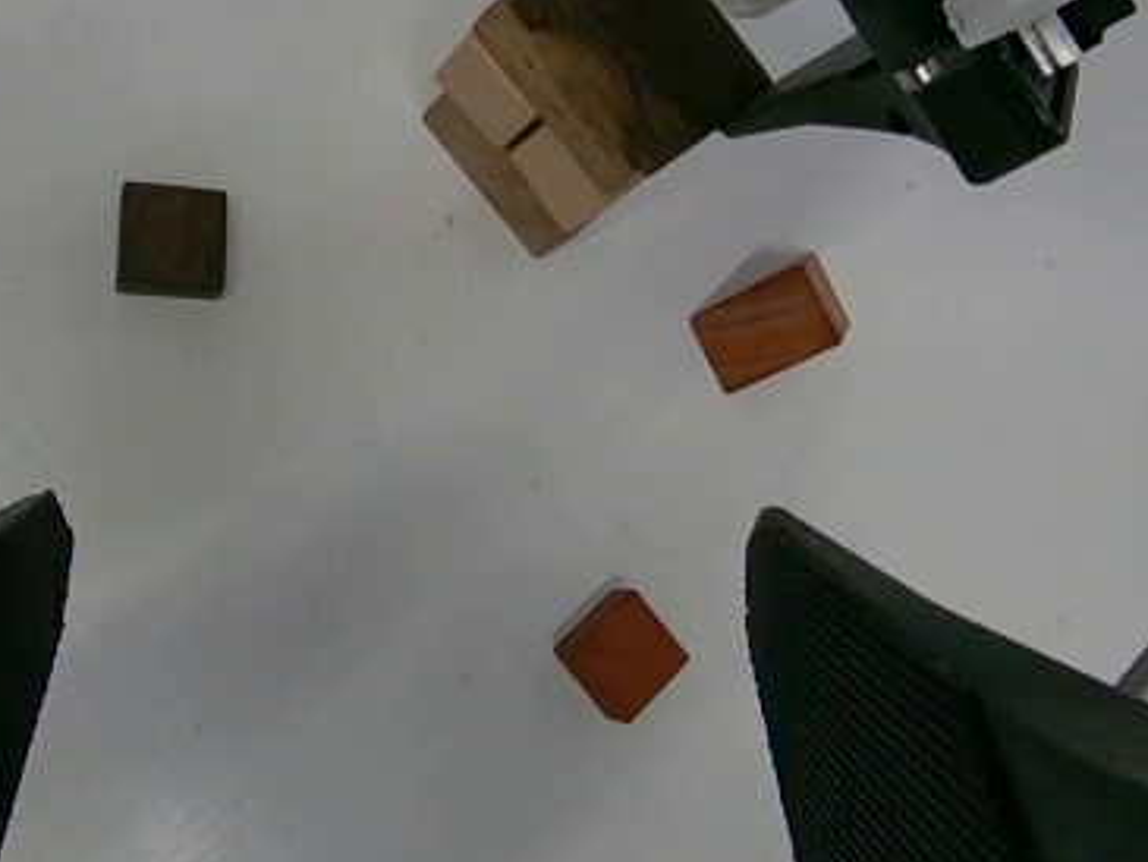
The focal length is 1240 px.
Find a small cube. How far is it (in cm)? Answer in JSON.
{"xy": [624, 655], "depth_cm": 37.8}
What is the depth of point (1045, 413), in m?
0.464
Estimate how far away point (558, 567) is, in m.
0.389
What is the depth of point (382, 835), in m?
0.358
